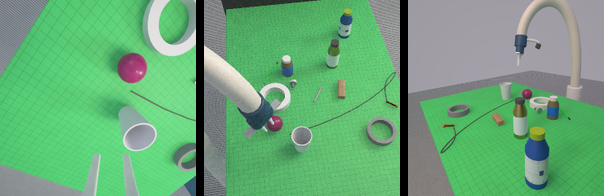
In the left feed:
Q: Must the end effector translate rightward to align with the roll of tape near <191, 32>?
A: Yep.
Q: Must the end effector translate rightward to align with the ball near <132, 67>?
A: Yep.
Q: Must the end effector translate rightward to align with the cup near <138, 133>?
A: Yep.
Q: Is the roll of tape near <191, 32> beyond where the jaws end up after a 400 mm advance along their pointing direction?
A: Nope.
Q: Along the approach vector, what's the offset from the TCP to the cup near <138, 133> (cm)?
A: About 14.2 cm, forward only.
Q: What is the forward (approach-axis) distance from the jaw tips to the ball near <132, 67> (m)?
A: I'd say 0.118 m.
